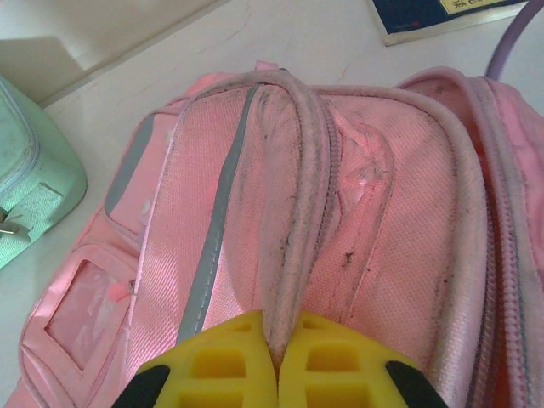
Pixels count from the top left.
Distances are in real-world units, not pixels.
The vector from the point at (416, 105) to the point at (8, 124) has a length of 0.411 m.
The 3D distance between the point at (357, 168) and the pink fabric @ (366, 204) comes to 0.011 m.
From where the picture was taken, the pink fabric @ (366, 204) is about 0.099 m away.
